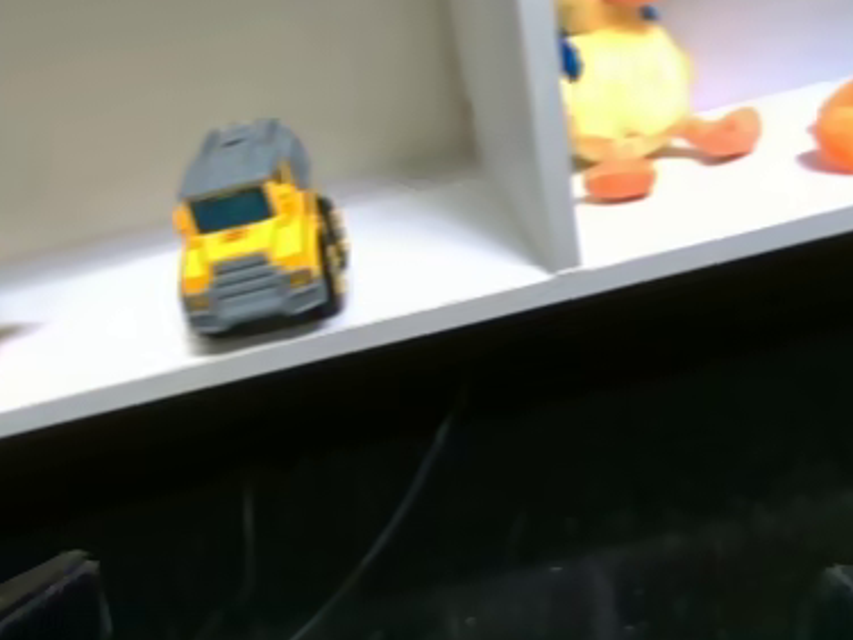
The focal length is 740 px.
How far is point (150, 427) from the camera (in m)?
0.454
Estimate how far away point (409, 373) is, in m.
0.442
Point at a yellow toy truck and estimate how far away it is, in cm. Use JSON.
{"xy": [262, 268], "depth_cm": 28.2}
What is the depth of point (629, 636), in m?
0.262
